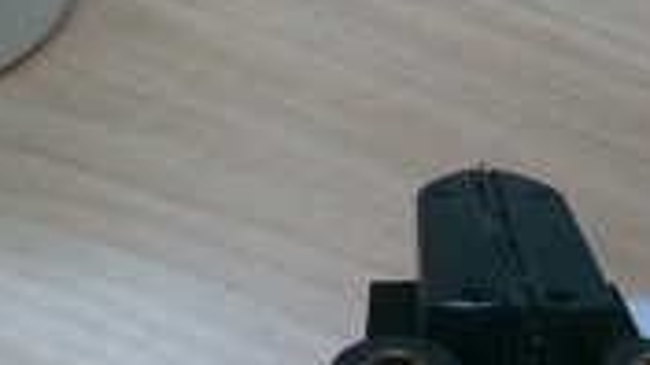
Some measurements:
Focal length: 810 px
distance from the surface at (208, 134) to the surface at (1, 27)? approximately 58 mm
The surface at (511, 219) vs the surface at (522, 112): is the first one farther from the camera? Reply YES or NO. NO
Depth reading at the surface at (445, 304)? approximately 78 mm
